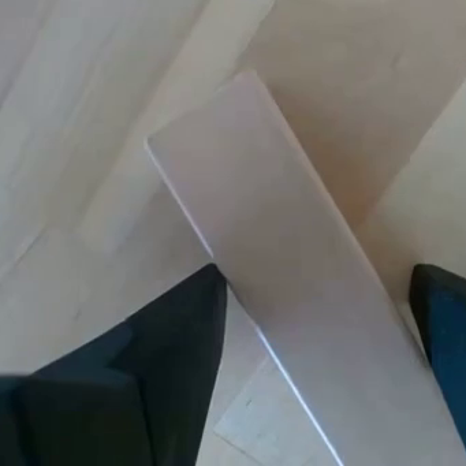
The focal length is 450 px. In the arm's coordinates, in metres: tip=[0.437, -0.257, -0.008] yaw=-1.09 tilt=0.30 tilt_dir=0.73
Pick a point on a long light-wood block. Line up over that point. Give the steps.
Long light-wood block: at (286, 302)
Going straight down, the gripper lands at: (321, 293)
Offset right in the image ≈ -0.008 m
Offset up in the image ≈ 0.001 m
Image right, in the arm's axes = (cos(yaw), sin(yaw)) = (cos(-1.09), sin(-1.09)) = (0.462, -0.887)
Image up, in the arm's axes = (-sin(yaw), cos(yaw)) = (0.887, 0.462)
Move = offset right × image right + offset up × image up = -0.008 × (0.462, -0.887) + 0.001 × (0.887, 0.462) = (-0.003, 0.008) m
Goal = tip + move = (0.437, -0.257) + (-0.003, 0.008) = (0.434, -0.249) m
Distance to move = √((-0.003)² + 0.008²) = 0.009 m
Lined up to begin with (within 0.02 m)? 0.009 < 0.02, so yes
